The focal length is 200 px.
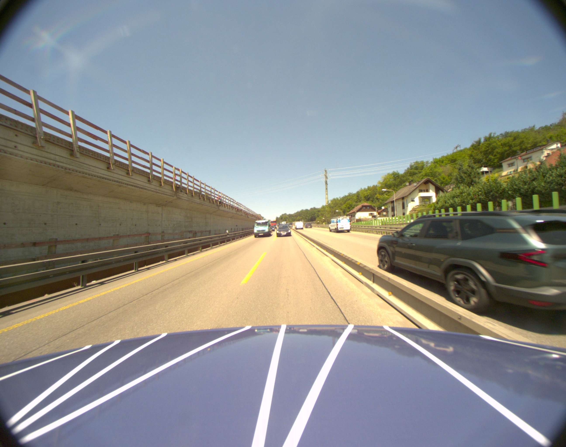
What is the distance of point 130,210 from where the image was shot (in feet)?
38.8

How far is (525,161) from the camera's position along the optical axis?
51990 millimetres

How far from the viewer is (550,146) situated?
48767 mm

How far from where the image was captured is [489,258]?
9.76 feet

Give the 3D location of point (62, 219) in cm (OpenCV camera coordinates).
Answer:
(-913, -24, 820)

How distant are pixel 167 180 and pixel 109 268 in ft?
29.8

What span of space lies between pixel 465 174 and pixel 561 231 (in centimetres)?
3390

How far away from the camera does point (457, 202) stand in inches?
839

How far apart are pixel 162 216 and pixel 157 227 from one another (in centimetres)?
106

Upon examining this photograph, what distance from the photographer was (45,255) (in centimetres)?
649

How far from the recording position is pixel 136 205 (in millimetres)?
12298

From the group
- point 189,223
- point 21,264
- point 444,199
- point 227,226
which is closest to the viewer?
point 21,264

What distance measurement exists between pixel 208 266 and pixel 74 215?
629 centimetres

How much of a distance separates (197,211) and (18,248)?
14.3m

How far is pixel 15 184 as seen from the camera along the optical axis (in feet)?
22.0

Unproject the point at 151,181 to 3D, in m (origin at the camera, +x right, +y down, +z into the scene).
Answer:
(-7.94, -2.66, 11.87)

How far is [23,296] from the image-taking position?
415 centimetres

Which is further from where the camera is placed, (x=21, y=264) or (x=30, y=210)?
(x=30, y=210)

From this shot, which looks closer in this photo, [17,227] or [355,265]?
[355,265]

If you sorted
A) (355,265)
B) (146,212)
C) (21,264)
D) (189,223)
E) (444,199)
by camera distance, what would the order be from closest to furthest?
1. (355,265)
2. (21,264)
3. (146,212)
4. (189,223)
5. (444,199)

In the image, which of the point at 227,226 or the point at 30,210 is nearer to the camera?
the point at 30,210

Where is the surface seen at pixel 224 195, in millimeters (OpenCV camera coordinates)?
(-8060, -4091, 26780)

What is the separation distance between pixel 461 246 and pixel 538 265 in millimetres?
1042
